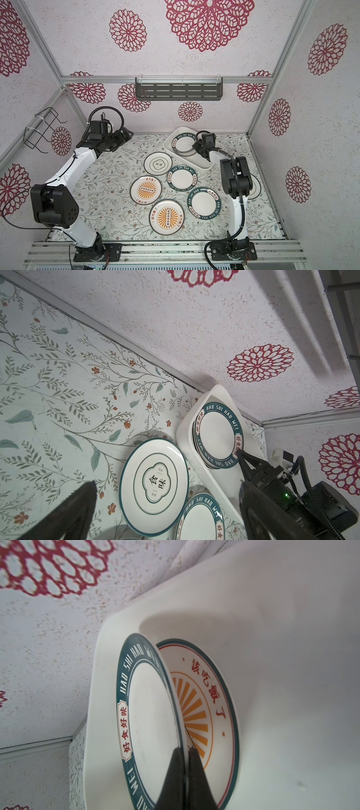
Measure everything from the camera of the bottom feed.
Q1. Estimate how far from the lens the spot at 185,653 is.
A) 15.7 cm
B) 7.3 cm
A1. A) 15.7 cm

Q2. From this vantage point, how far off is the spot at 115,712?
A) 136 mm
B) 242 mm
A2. B) 242 mm

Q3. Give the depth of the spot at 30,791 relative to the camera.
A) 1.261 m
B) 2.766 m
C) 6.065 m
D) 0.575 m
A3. D) 0.575 m

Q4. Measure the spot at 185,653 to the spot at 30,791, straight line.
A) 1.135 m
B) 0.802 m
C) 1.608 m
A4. B) 0.802 m

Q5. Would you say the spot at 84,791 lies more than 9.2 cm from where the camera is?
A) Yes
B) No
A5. A) Yes

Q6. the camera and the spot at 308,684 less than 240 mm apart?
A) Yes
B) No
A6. A) Yes

